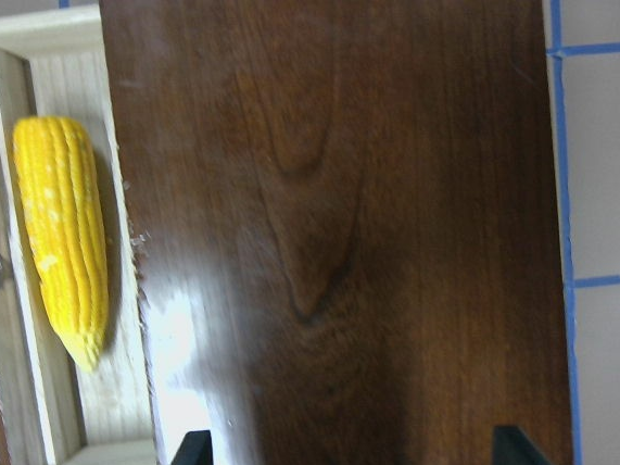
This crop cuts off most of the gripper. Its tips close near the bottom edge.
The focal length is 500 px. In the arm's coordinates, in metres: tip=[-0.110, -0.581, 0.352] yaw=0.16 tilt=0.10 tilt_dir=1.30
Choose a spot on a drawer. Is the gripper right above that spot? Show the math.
Drawer: pixel (72, 428)
Spot straight below the gripper: (322, 353)
Offset right in the image ≈ -0.187 m
Offset up in the image ≈ -0.068 m
Image right, in the arm's axes = (cos(yaw), sin(yaw)) = (cos(0.16), sin(0.16)) = (0.987, 0.159)
Image up, in the arm's axes = (-sin(yaw), cos(yaw)) = (-0.159, 0.987)
Move = offset right · image right + offset up · image up = -0.187 · (0.987, 0.159) + (-0.068) · (-0.159, 0.987) = (-0.174, -0.097) m
Target = tip + move = (-0.110, -0.581) + (-0.174, -0.097) = (-0.284, -0.678) m
Distance to move = √((-0.174)² + (-0.097)²) = 0.199 m
Lined up (within 0.02 m)? 0.199 ≥ 0.02, so no
